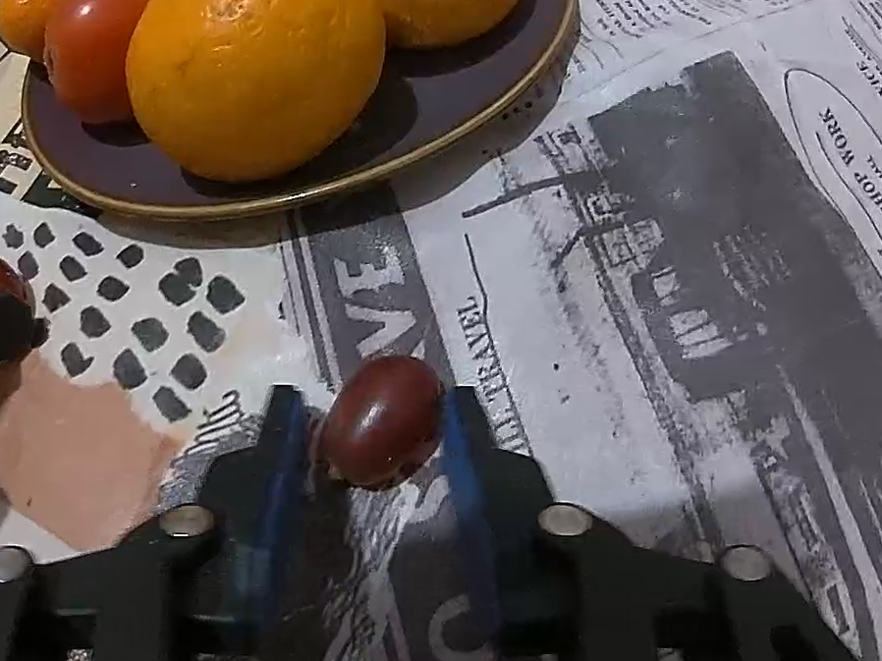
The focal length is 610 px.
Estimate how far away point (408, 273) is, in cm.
14.2
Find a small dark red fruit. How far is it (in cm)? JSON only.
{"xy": [382, 426], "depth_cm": 11.3}
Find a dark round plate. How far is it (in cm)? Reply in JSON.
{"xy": [431, 98], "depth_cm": 16.0}
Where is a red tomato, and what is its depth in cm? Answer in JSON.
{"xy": [92, 19], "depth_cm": 15.1}
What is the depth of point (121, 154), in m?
0.172
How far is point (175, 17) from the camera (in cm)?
12.4
